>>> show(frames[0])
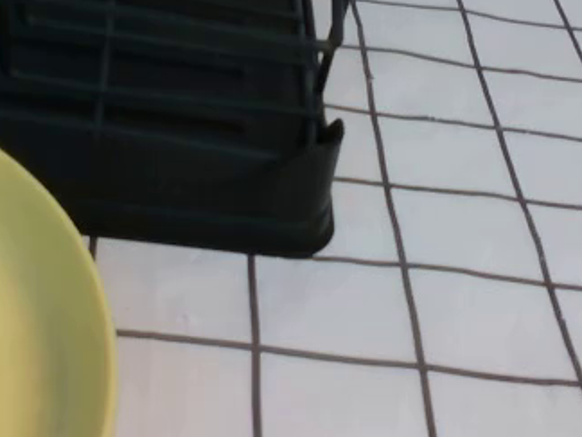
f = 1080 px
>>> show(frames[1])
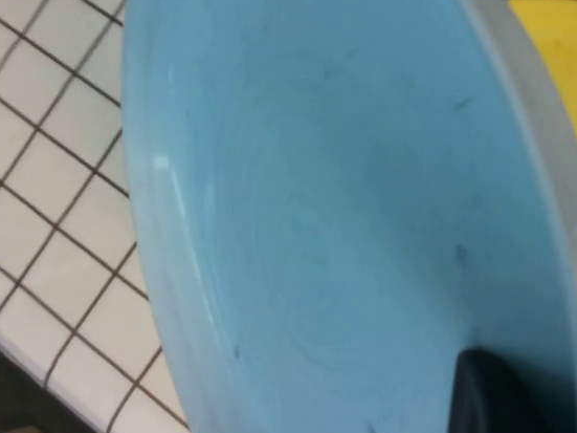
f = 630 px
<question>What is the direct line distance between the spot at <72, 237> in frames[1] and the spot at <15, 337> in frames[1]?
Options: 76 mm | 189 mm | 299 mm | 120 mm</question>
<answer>76 mm</answer>
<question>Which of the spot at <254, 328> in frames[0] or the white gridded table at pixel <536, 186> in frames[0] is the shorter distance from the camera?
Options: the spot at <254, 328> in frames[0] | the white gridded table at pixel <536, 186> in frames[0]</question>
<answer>the spot at <254, 328> in frames[0]</answer>
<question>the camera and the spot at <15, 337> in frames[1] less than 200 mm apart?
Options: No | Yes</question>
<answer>No</answer>
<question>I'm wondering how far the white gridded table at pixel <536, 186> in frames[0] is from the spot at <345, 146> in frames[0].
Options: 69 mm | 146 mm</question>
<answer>69 mm</answer>
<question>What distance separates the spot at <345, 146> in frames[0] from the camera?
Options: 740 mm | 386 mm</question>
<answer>386 mm</answer>
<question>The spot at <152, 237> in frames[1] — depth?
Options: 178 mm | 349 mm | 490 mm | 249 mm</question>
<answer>249 mm</answer>
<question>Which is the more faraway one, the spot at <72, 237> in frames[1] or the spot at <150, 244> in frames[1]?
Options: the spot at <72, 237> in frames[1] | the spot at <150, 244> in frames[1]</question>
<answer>the spot at <72, 237> in frames[1]</answer>
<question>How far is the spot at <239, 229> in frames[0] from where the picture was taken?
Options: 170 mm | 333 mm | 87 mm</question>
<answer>333 mm</answer>
